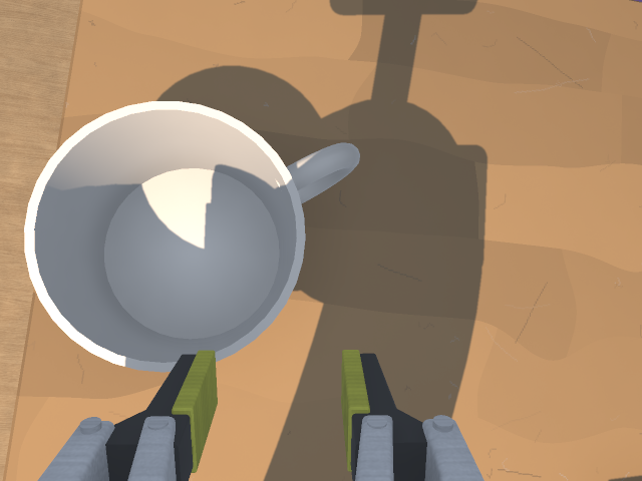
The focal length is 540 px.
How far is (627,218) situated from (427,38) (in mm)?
150

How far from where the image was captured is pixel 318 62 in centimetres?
28.7

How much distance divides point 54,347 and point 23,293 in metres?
0.938

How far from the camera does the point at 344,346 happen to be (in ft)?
0.901

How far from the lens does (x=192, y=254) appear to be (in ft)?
0.867

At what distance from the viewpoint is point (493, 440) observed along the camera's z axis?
28.1 cm

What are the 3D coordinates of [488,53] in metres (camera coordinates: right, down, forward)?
(0.093, -0.104, 0.301)

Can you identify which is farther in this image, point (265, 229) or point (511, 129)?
point (511, 129)

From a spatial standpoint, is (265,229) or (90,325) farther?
(265,229)

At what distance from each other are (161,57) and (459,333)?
20.9 centimetres

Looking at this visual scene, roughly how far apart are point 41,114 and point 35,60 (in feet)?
0.377

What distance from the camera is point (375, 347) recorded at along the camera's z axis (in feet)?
0.908

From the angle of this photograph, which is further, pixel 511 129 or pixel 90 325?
pixel 511 129

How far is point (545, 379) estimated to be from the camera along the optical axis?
0.946ft

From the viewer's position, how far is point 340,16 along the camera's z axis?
0.291 metres

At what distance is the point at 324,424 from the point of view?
270mm

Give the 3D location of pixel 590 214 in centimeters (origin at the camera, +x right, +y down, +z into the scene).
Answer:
(15.0, -1.4, 30.1)
